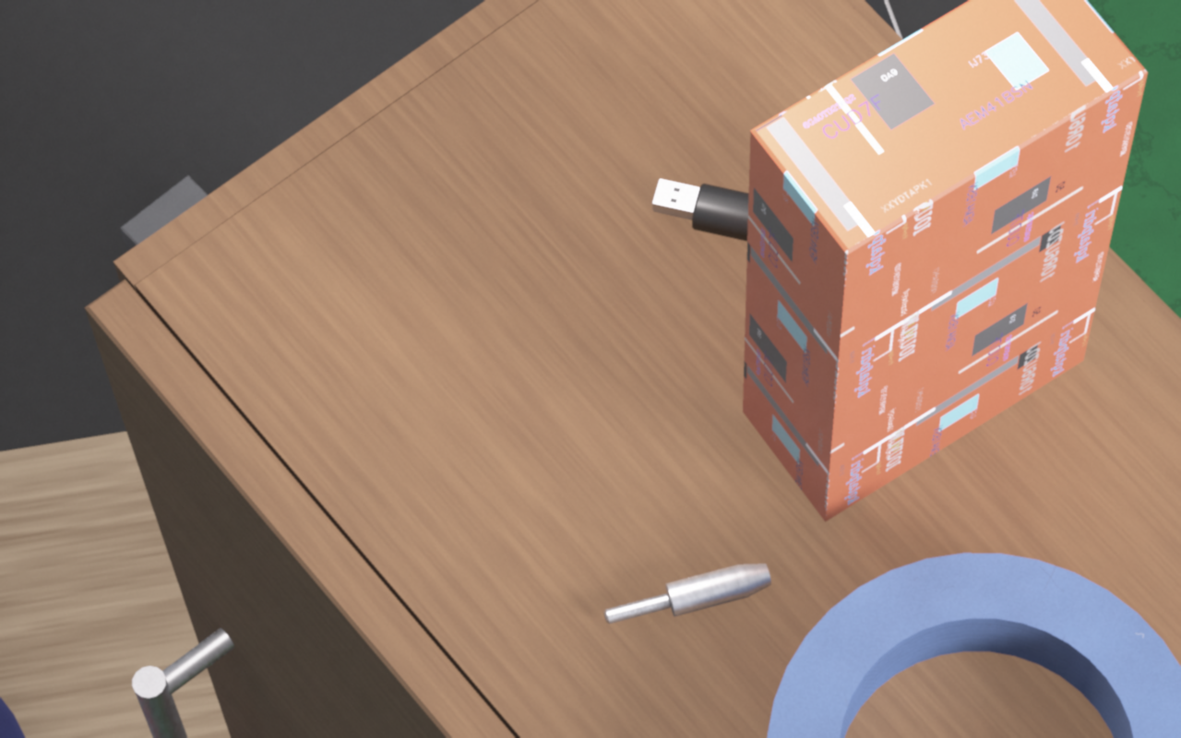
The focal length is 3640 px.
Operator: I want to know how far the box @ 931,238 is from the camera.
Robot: 866 mm.
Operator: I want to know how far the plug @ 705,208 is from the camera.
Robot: 1015 mm.
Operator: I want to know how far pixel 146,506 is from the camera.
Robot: 1586 mm.
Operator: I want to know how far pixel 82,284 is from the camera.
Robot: 1635 mm.
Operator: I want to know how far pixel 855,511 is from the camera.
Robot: 987 mm.
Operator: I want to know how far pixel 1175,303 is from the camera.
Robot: 2456 mm.
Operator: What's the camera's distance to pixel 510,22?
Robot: 1057 mm.
